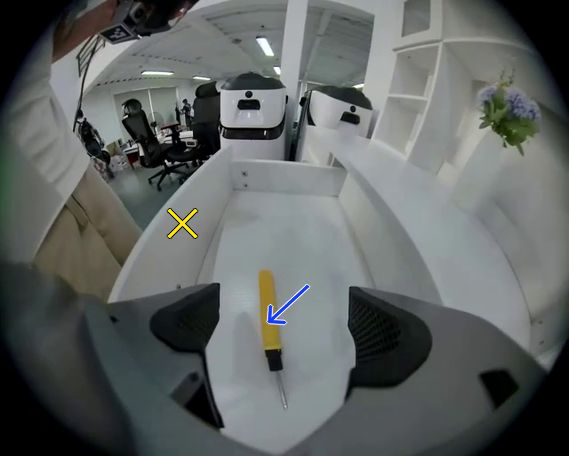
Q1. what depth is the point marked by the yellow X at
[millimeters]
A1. 142

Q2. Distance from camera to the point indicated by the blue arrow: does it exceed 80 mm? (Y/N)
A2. Y

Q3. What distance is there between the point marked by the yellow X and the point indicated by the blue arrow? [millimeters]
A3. 157

